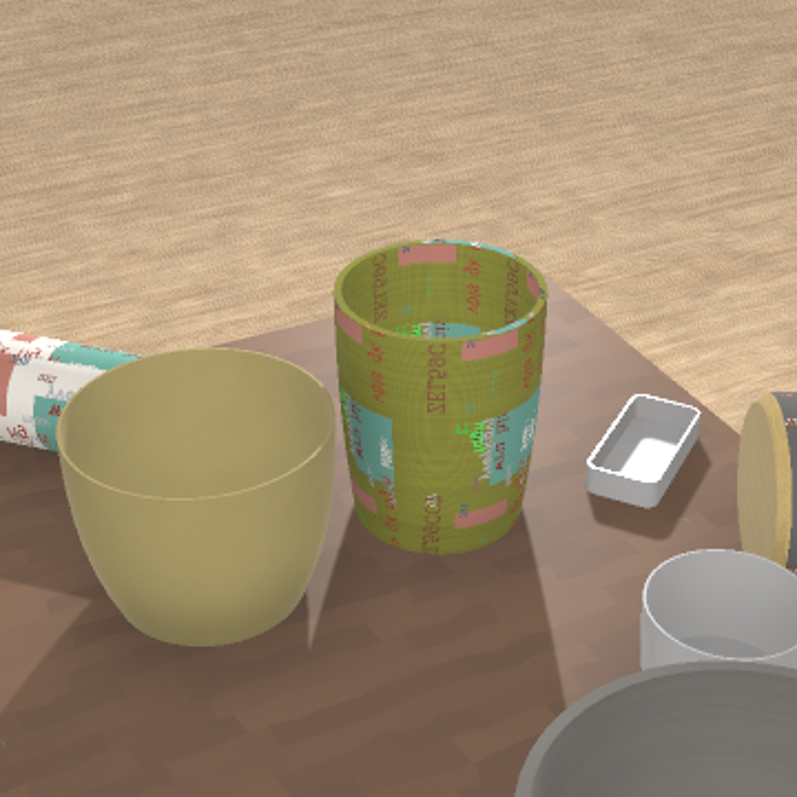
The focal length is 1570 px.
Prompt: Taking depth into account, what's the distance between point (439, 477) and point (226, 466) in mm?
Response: 102 millimeters

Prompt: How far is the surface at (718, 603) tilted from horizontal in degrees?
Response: 85 deg

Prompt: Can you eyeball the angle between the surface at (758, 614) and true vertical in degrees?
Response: 5 deg

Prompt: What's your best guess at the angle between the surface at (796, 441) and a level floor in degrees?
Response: 25 deg

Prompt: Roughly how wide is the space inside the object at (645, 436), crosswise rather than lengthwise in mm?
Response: 32 millimeters

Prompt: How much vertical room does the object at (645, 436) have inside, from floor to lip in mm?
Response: 13 millimeters

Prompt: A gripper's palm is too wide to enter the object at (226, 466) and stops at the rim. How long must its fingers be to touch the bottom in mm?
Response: 80 millimeters

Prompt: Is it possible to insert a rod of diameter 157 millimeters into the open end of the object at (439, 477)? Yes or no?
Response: no

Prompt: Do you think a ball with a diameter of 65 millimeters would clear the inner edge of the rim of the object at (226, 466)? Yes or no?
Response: yes

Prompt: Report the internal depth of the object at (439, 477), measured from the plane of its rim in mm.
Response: 106 millimeters

